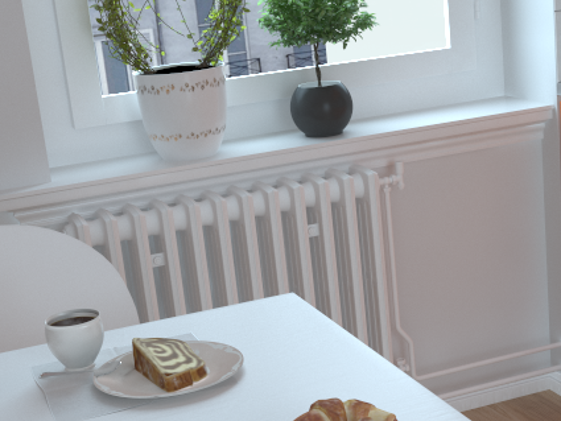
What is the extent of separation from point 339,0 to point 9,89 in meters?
0.80

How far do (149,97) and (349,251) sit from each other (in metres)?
0.60

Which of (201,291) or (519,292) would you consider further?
(519,292)

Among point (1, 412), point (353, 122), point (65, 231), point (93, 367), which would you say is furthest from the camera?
point (353, 122)

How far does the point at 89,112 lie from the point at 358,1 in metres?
0.75

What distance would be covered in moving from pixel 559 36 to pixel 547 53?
0.06m

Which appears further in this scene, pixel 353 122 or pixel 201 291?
pixel 353 122

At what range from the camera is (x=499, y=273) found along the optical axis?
313 cm

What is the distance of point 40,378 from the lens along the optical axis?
1.53 metres

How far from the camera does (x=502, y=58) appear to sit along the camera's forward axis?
3.22m

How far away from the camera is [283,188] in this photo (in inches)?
110

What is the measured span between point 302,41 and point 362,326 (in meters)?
0.70

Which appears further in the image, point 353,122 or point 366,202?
point 353,122

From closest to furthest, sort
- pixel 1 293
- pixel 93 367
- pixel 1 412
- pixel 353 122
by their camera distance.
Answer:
pixel 1 412 → pixel 93 367 → pixel 1 293 → pixel 353 122

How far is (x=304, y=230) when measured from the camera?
2765 millimetres

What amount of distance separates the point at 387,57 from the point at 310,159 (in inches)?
16.8

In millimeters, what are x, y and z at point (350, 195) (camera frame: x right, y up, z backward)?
(167, 34, -2788)

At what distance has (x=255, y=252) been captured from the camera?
274 cm

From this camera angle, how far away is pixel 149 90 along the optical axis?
2.71 m

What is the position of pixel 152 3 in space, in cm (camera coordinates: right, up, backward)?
(-31, 50, -286)

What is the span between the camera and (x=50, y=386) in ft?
4.90

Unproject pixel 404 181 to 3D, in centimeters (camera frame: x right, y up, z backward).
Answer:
(32, 7, -298)

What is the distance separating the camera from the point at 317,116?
2.84 metres
